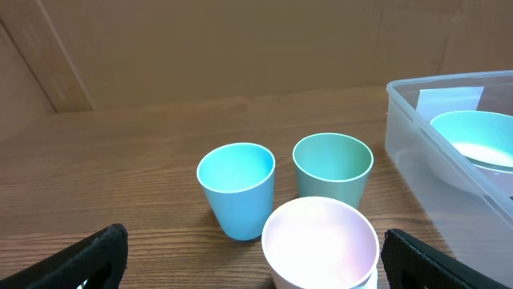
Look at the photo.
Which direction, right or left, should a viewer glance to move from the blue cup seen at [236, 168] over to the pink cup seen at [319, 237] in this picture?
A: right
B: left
A: right
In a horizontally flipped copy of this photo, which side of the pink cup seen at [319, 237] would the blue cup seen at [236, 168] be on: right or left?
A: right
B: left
A: right
